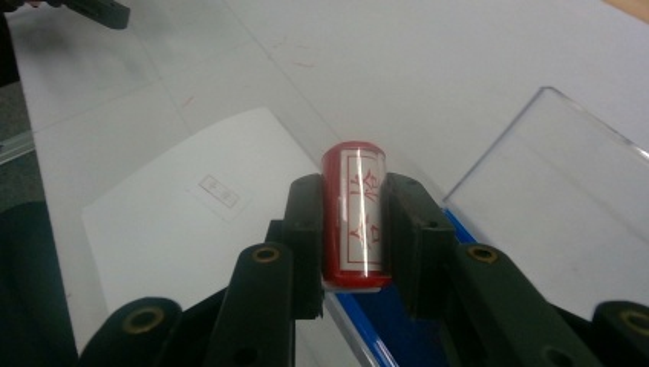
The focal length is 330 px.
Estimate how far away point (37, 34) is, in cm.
32.3
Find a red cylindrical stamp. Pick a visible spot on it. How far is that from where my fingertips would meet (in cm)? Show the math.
Where the fingertips would meet: at (350, 202), depth ≈ 11.2 cm
Red cylindrical stamp: at (354, 159), depth ≈ 9.6 cm
Forward = object depth - fingertip depth = 9.6 - 11.2 = -1.6 cm
Right of the fingertips ≈ 0.0 cm
Down from the fingertips ≈ -1.3 cm
Distance = √(forward² + right² + down²) = √((-1.6)² + 0.0² + (-1.3)²) = 2.1 cm
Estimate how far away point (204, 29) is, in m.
0.32
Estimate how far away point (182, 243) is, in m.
0.19
